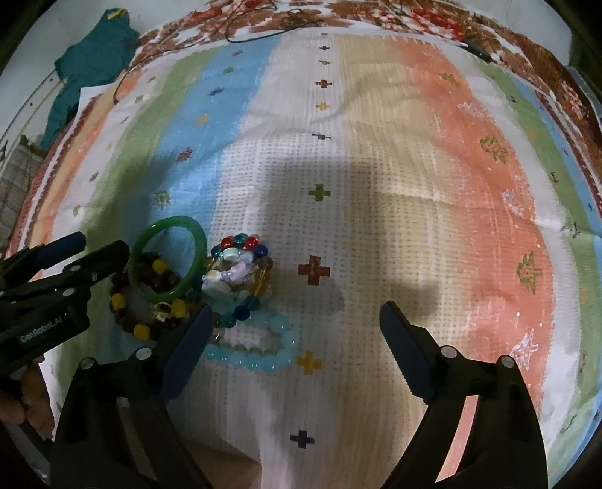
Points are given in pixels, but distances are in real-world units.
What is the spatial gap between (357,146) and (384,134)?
0.032m

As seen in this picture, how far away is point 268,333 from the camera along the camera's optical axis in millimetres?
140

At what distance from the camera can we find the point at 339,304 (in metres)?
0.140

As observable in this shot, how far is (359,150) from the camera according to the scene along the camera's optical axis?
0.175 meters

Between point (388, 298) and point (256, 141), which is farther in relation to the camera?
point (256, 141)

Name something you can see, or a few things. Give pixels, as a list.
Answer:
- bangle [198, 245]
- light blue bead bracelet [263, 361]
- brown bracelet [140, 331]

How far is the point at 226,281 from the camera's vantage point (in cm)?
14.2

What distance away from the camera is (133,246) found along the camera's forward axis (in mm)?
177

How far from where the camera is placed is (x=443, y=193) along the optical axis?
157 millimetres

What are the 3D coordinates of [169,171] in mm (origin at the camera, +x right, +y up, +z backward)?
(-134, 77, -202)

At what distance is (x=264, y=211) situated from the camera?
16.8 cm

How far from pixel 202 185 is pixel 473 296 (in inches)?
9.29

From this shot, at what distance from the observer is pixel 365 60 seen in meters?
0.240

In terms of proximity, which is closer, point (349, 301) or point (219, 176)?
point (349, 301)

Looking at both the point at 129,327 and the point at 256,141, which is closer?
the point at 129,327

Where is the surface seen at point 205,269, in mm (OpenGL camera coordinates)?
(-67, -17, -155)

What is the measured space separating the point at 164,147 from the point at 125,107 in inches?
9.55

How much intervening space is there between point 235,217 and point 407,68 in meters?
0.309
